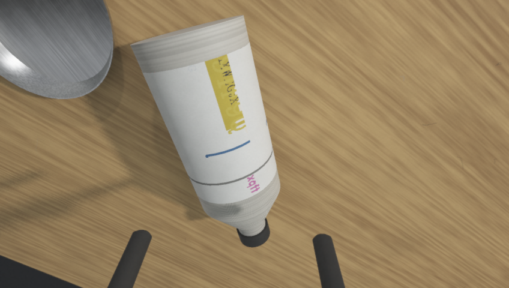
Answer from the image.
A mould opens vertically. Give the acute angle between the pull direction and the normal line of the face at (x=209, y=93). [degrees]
20
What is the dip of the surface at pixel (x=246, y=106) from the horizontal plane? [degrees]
52
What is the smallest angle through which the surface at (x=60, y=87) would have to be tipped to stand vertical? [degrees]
33
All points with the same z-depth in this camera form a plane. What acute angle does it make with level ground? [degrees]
31
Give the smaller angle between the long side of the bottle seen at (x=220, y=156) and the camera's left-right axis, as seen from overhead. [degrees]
77
